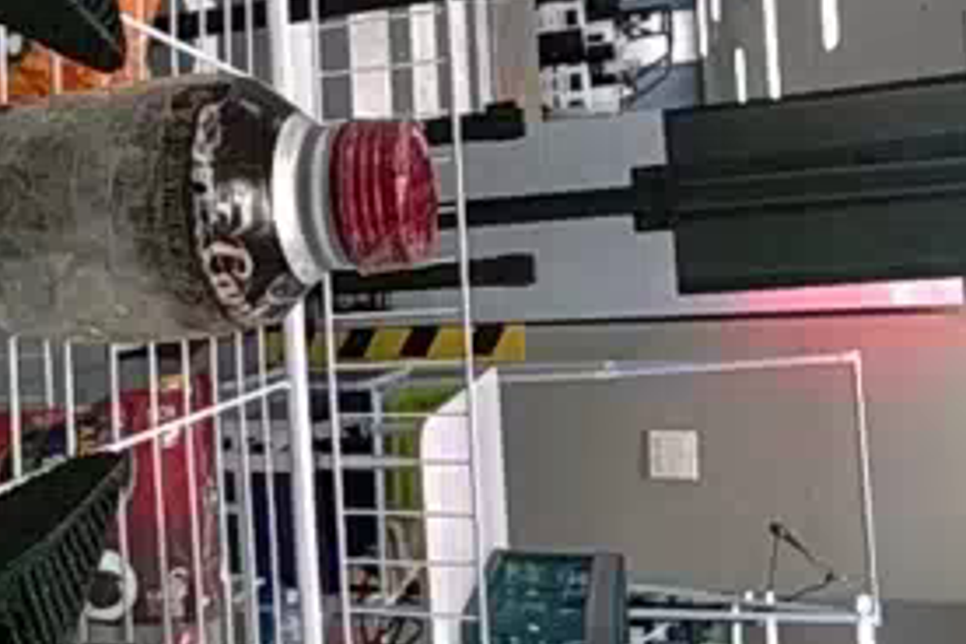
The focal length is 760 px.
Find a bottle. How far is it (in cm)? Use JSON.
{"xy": [134, 215], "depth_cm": 16.6}
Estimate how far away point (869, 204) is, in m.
1.222
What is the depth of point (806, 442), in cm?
185.9
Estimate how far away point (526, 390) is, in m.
2.090
